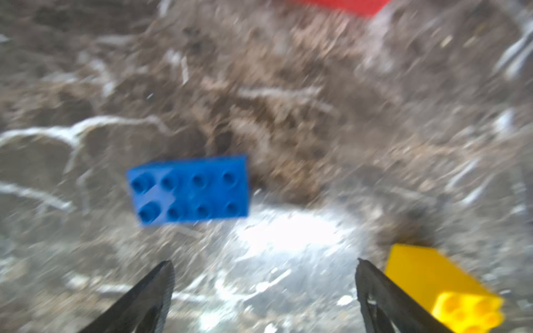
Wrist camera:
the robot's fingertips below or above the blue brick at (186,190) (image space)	below
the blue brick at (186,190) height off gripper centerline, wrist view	up 1.3 inches
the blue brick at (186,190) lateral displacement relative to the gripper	left 1.7 inches
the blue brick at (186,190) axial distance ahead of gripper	0.9 inches
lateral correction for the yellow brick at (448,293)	right
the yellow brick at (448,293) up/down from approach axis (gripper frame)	down 0.3 inches
